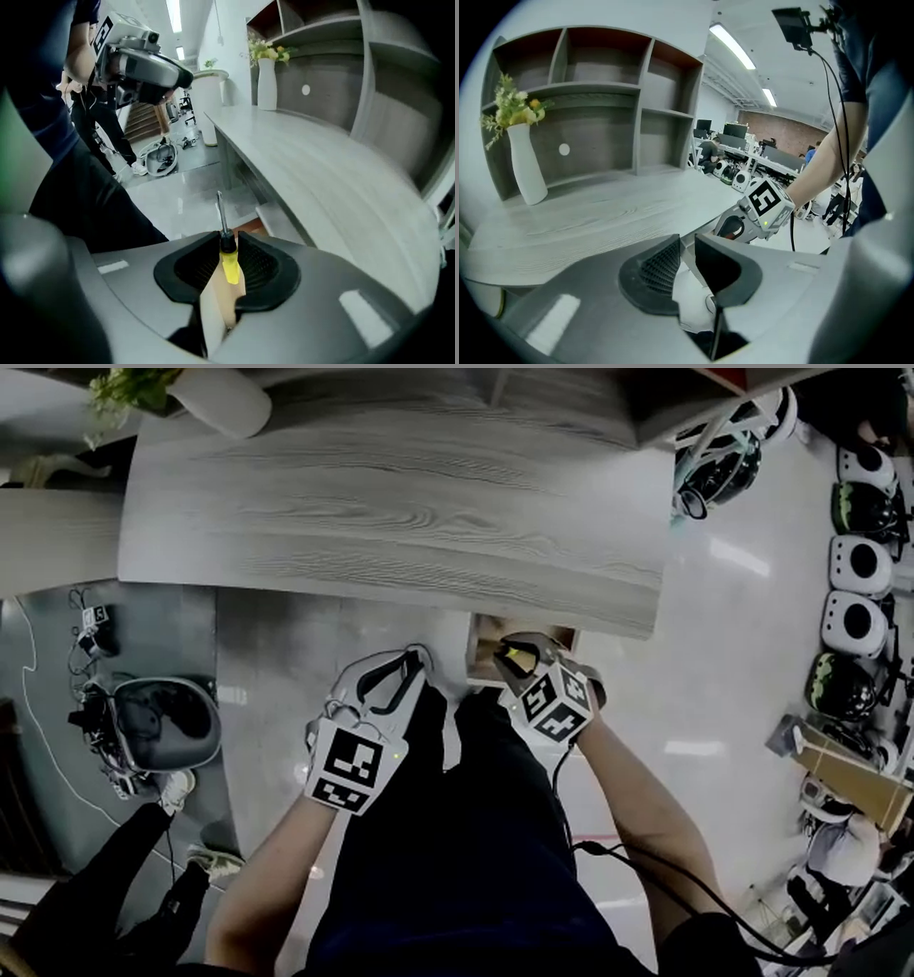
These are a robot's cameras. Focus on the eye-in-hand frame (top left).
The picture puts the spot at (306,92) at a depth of 349 mm.
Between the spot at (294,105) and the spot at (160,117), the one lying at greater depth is the spot at (160,117).
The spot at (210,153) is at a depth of 1104 mm.
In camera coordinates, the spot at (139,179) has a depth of 927 mm.
